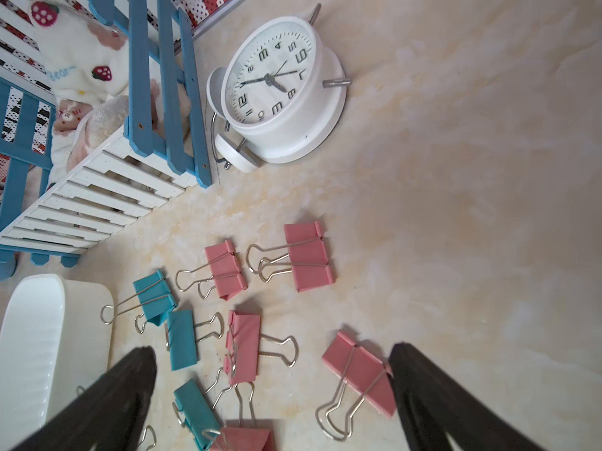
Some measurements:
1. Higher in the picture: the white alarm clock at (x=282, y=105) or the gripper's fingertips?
The white alarm clock at (x=282, y=105) is higher in the picture.
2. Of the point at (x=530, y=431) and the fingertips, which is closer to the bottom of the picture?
The point at (x=530, y=431) is nearer the bottom of the picture than the fingertips.
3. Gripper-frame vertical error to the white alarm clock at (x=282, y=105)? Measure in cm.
The gripper-frame vertical offset from the gripper line to the white alarm clock comes out to 7.5 centimetres up.
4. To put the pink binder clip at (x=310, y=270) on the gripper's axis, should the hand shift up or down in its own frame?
In the tool frame, the vertical direction toward the pink binder clip at (x=310, y=270) is down.
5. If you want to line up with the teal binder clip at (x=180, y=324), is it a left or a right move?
From the hand's current position, the teal binder clip at (x=180, y=324) is to the left.
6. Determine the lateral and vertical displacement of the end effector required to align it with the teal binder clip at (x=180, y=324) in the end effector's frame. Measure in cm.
In gripper coordinates, pointing the fingers straight at the teal binder clip at (x=180, y=324) calls for a shift of 9.1 centimetres left and 11.3 centimetres down.
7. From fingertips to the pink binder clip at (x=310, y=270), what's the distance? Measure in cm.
Straight-line range from the fingertips to the pink binder clip at (x=310, y=270): 12.0 centimetres.
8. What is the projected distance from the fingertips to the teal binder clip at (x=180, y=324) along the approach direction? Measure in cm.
The remaining forward travel before the fingers are even with the teal binder clip at (x=180, y=324) is 12.2 centimetres.
